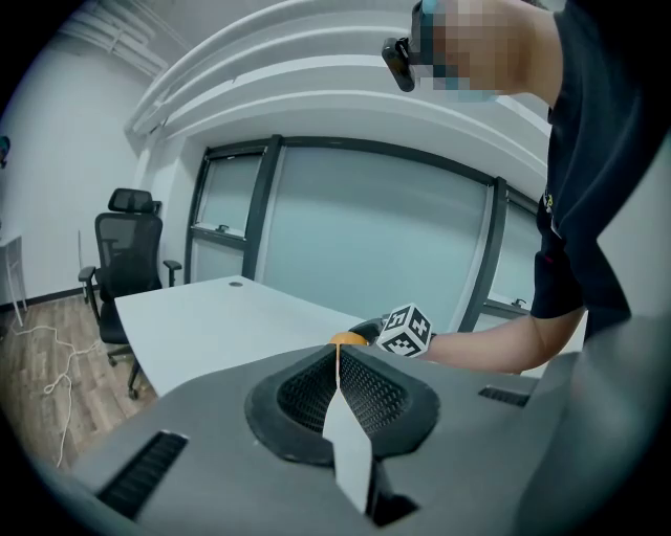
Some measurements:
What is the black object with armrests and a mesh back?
It is an office chair.
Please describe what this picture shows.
A fisheye view shows a person in a dark short-sleeved top, with a pixelated face, reaching beside a white table in a room with an office chair and frosted windows, while a grey and black gripper device holding a thin, pale, flat object fills the foreground.
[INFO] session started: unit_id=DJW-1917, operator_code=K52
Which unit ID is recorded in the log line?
The recorded unit ID is DJW-1917.
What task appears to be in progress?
Handling an object with a gripper
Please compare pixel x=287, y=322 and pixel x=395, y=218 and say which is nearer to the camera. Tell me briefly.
Of pixel x=287, y=322 and pixel x=395, y=218, the lower depth value goes to pixel x=287, y=322.
